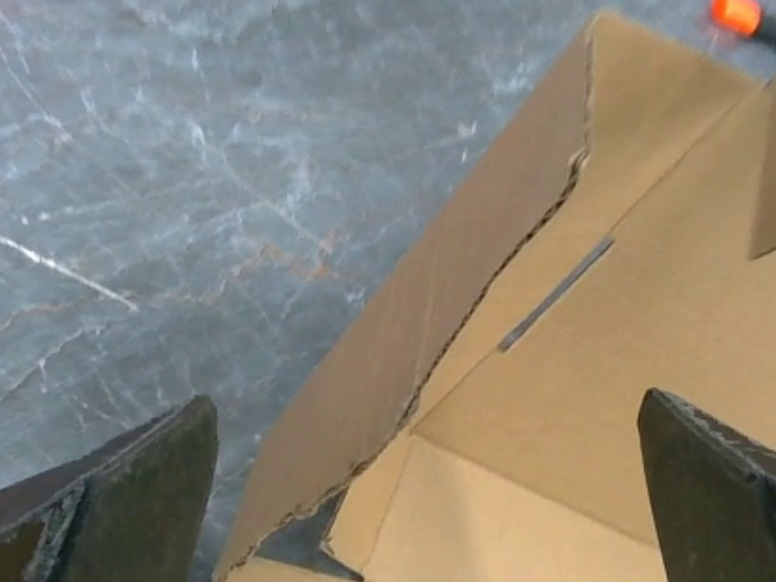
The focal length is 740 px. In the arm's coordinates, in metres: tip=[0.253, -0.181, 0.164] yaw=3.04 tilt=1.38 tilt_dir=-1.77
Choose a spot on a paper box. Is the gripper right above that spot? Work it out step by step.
Paper box: pixel (712, 235)
Going straight down, the gripper lands at: (411, 426)
Gap right in the image ≈ 0.093 m
Gap up in the image ≈ 0.071 m
Image right, in the arm's axes = (cos(yaw), sin(yaw)) = (cos(3.04), sin(3.04)) = (-0.995, 0.101)
Image up, in the arm's axes = (-sin(yaw), cos(yaw)) = (-0.101, -0.995)
Move = gap right * image right + gap up * image up = 0.093 * (-0.995, 0.101) + 0.071 * (-0.101, -0.995) = (-0.100, -0.061) m
Target = tip + move = (0.253, -0.181) + (-0.100, -0.061) = (0.153, -0.242) m
Length of the move = sqrt((-0.100)^2 + (-0.061)^2) = 0.117 m
Lined up (within 0.02 m)? 0.117 >= 0.02, so no
